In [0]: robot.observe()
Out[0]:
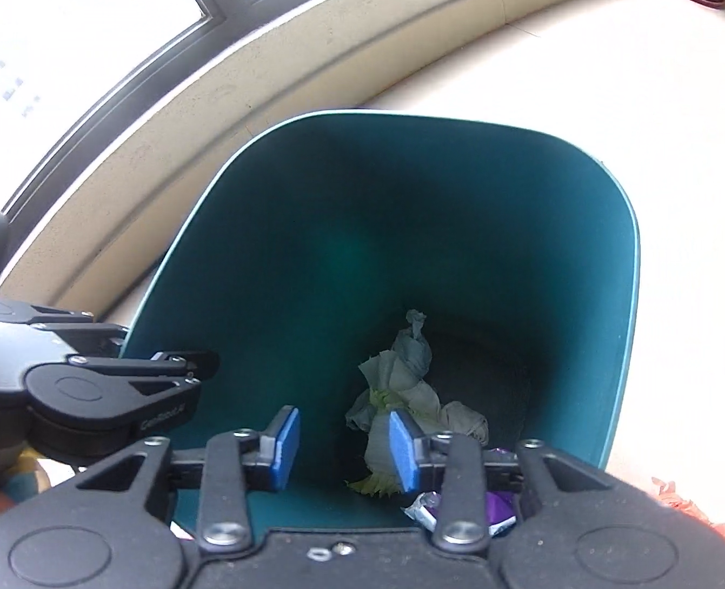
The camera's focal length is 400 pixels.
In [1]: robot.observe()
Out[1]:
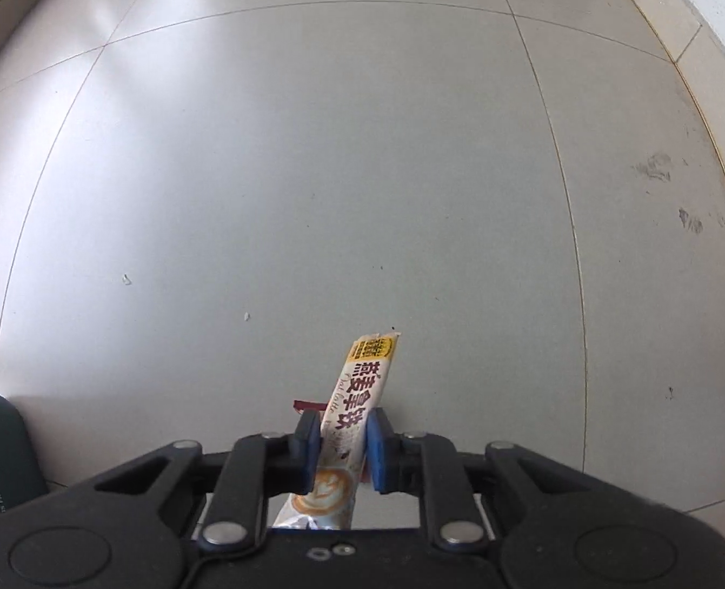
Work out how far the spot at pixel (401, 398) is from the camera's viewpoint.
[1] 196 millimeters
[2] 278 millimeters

[2] 278 millimeters

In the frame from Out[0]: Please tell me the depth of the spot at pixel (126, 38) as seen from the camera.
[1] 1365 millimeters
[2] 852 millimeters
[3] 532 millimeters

[3] 532 millimeters

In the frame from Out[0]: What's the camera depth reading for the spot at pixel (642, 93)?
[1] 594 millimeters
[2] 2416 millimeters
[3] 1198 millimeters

[1] 594 millimeters

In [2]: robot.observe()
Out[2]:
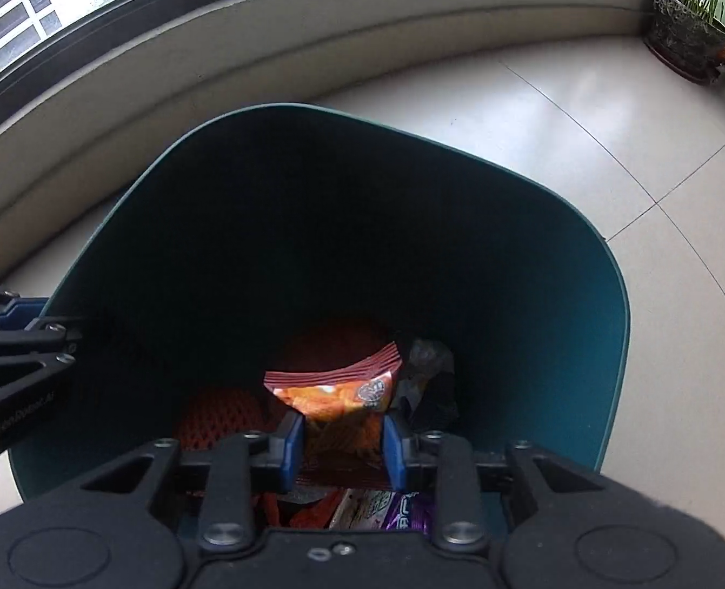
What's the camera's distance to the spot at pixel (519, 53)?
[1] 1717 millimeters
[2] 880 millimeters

[2] 880 millimeters

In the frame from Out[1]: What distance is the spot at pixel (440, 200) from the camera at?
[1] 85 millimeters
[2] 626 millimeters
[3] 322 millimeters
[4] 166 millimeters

[3] 322 millimeters

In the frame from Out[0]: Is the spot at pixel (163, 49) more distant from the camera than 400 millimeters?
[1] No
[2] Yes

[2] Yes

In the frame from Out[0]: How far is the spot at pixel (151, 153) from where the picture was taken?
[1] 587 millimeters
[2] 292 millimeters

[1] 587 millimeters

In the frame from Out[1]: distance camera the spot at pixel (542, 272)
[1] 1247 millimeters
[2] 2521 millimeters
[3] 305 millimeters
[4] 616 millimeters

[3] 305 millimeters

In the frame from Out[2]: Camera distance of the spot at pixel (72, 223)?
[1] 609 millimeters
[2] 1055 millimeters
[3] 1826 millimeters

[1] 609 millimeters

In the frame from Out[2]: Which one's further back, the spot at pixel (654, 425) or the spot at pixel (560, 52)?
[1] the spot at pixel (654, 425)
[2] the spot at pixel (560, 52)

[2] the spot at pixel (560, 52)

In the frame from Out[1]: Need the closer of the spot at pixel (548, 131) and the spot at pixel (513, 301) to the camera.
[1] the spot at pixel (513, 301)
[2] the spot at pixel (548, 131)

[1] the spot at pixel (513, 301)

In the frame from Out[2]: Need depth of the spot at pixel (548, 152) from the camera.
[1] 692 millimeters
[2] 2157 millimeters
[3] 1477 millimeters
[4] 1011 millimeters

[1] 692 millimeters

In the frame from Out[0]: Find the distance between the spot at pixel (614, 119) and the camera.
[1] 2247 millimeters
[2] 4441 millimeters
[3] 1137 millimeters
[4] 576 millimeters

[4] 576 millimeters

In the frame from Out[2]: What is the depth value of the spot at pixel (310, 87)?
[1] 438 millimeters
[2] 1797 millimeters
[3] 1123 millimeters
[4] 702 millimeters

[4] 702 millimeters

